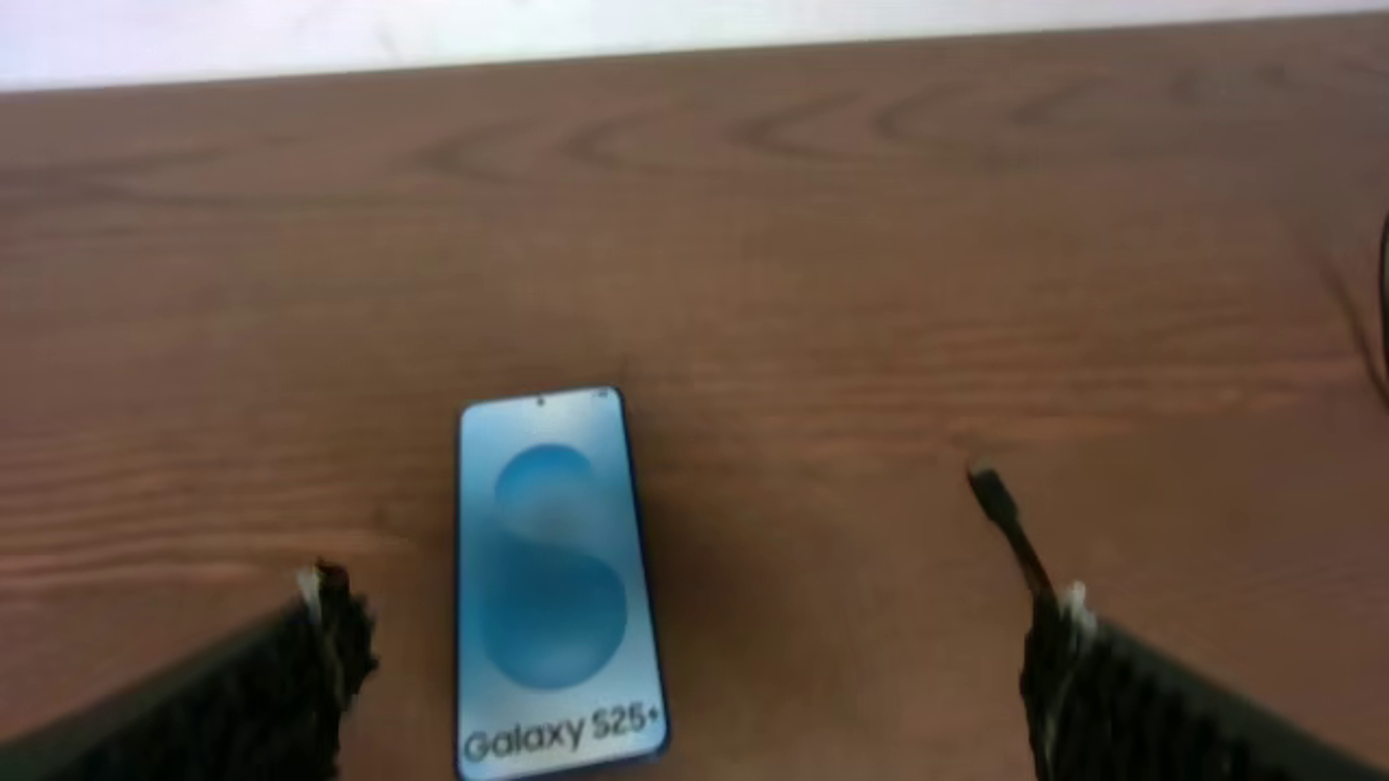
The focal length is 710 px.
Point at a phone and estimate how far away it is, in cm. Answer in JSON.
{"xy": [561, 690], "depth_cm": 25.4}
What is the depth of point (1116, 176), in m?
0.454
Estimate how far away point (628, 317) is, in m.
0.365
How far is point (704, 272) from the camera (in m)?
0.386
